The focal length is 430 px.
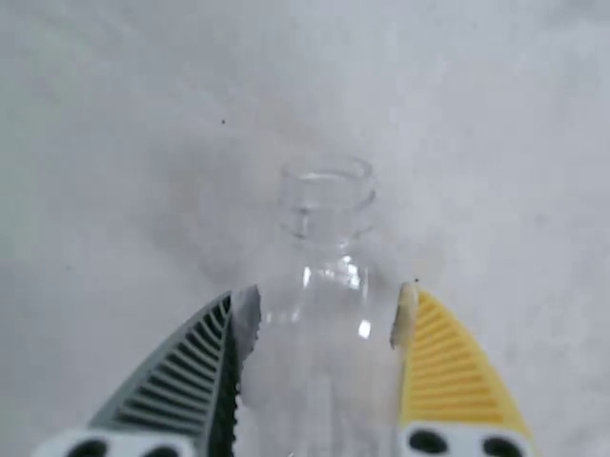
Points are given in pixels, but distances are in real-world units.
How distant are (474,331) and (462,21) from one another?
0.09m

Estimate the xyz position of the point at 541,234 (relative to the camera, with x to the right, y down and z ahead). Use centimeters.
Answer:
(6.7, 0.1, 12.4)

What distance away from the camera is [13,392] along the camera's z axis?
0.452ft

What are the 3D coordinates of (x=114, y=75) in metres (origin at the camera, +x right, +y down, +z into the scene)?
(-0.050, -0.040, 0.112)

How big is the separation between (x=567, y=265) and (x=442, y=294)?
0.04 meters

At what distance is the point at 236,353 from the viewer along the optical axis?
0.12 metres

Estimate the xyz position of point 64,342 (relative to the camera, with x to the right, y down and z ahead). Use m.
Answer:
(-0.074, 0.034, 0.133)

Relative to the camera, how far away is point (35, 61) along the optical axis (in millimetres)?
111

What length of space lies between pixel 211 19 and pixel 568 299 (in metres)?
0.13

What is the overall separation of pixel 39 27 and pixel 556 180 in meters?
0.14

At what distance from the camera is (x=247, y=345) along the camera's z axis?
12.4cm

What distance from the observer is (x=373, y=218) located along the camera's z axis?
0.13 metres

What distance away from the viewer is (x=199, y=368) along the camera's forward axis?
10.6 centimetres

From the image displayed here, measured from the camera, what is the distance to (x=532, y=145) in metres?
0.12

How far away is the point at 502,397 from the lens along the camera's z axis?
9.8 centimetres

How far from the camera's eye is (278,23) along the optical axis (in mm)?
108

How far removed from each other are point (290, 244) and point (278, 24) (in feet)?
0.21

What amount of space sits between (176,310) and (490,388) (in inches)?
3.46
